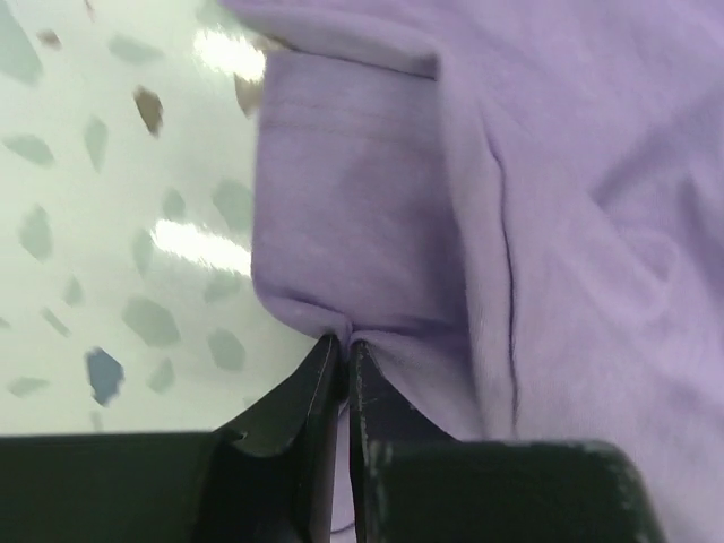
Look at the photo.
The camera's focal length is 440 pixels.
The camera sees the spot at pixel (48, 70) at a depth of 12.5 centimeters.
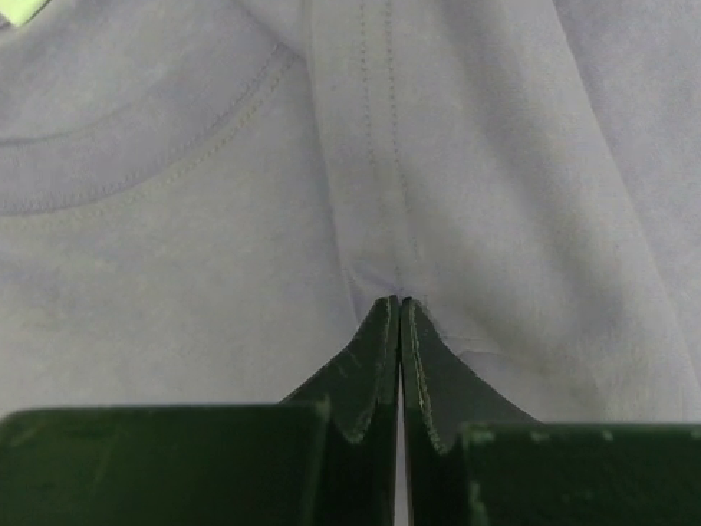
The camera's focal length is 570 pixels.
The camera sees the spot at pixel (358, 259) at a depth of 15.5 centimeters.
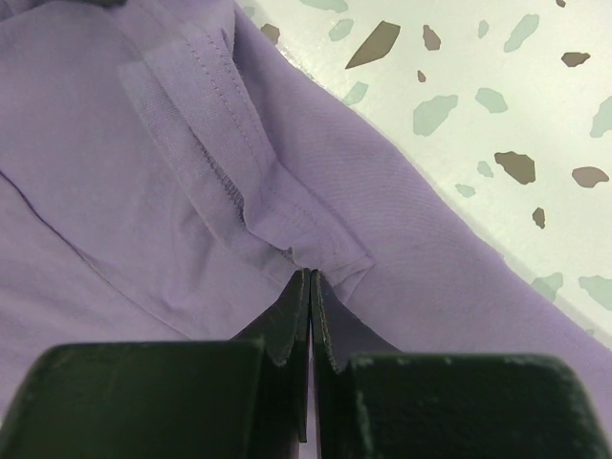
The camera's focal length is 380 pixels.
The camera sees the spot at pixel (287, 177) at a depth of 15.9 centimeters.
